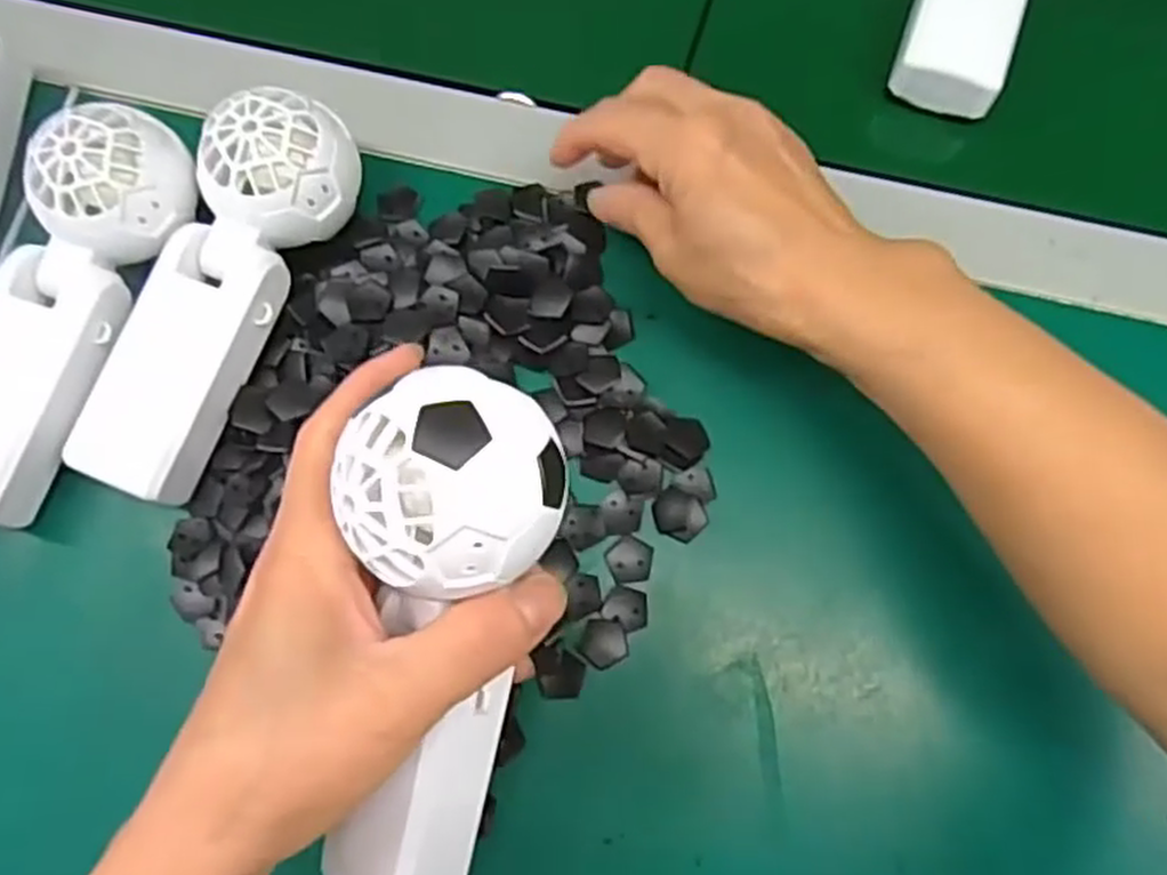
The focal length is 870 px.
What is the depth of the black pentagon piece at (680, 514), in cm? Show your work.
Endpoints: (652, 503), (706, 526)
True size ≈ 2.4 cm
Apparent size = √((706 − 652)² + (526 − 503)²) = 59 px
Depth = focal length × true size ÷ apparent size = 870 × 2.4 ÷ 59 = 35.4 cm
